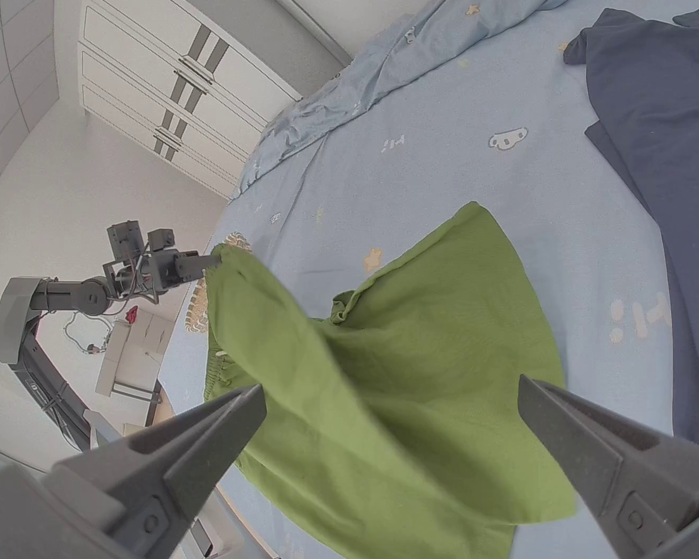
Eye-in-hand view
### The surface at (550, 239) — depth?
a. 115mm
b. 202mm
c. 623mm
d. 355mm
b. 202mm

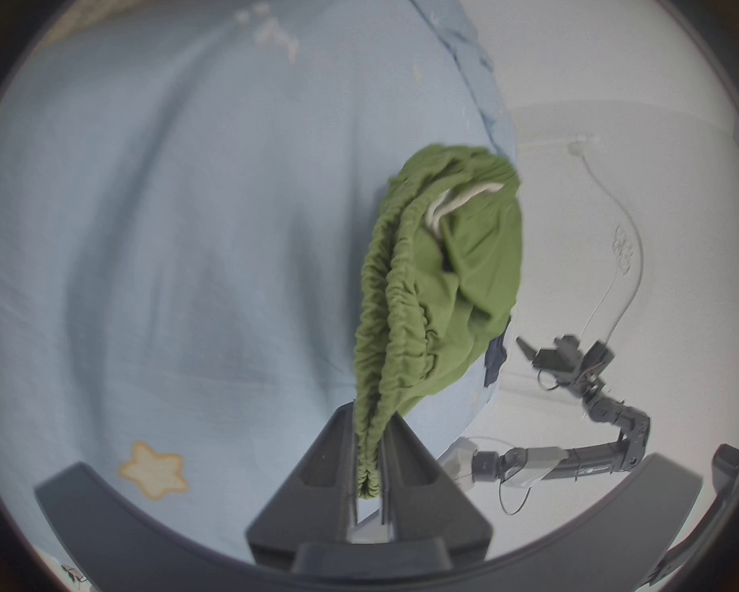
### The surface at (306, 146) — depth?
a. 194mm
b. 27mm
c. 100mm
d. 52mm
c. 100mm

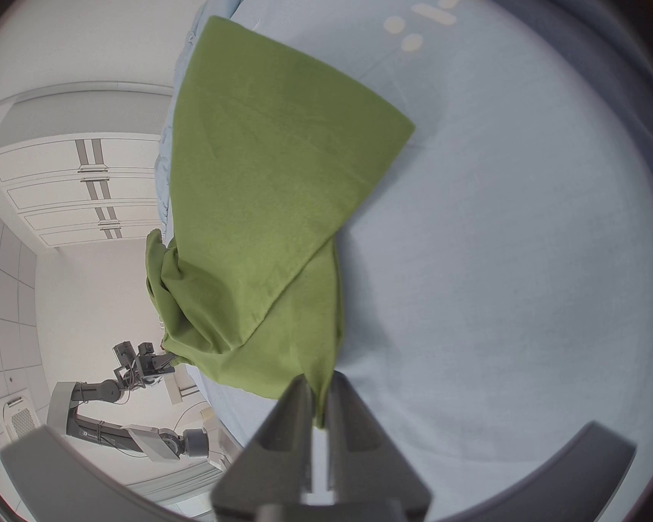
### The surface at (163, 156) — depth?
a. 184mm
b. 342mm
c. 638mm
c. 638mm

